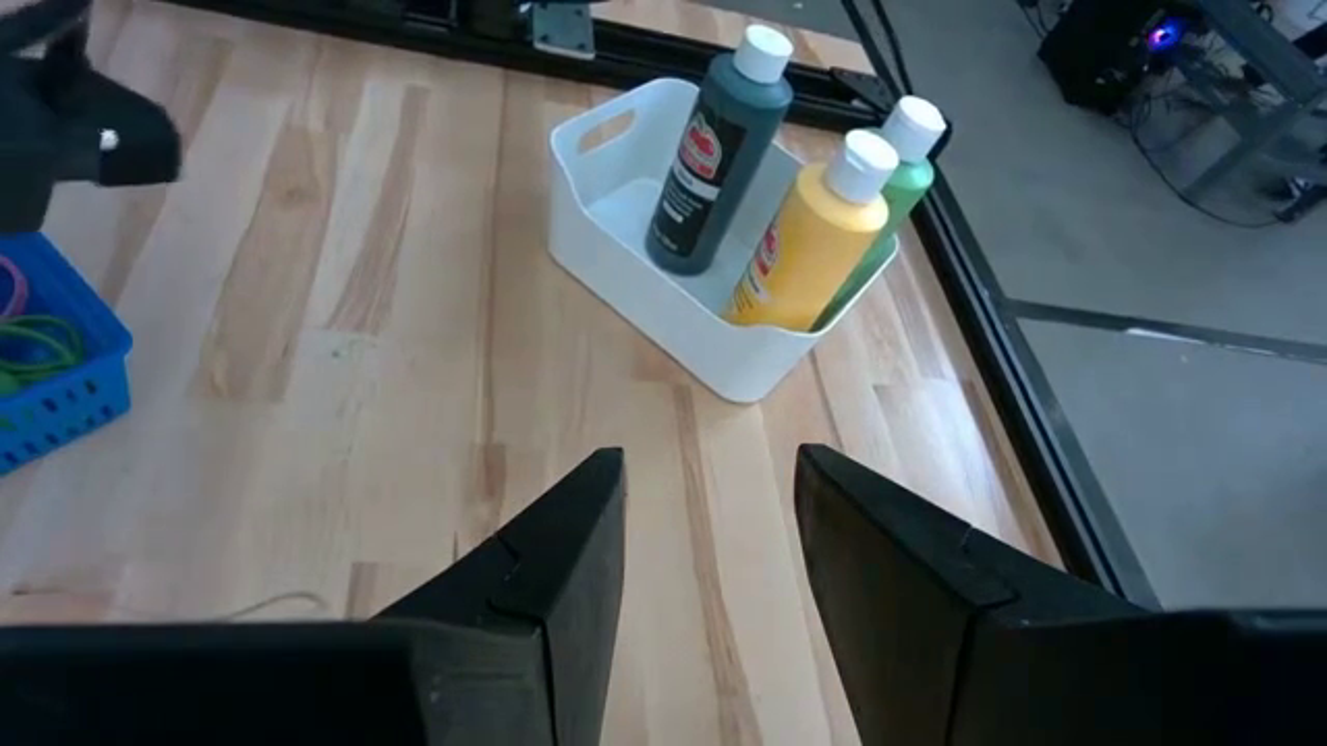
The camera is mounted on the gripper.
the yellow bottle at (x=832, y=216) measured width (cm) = 4.4
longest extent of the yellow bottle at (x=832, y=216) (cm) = 10.3
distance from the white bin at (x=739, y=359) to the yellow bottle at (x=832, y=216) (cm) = 10.3
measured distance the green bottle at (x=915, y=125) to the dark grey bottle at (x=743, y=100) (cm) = 8.9
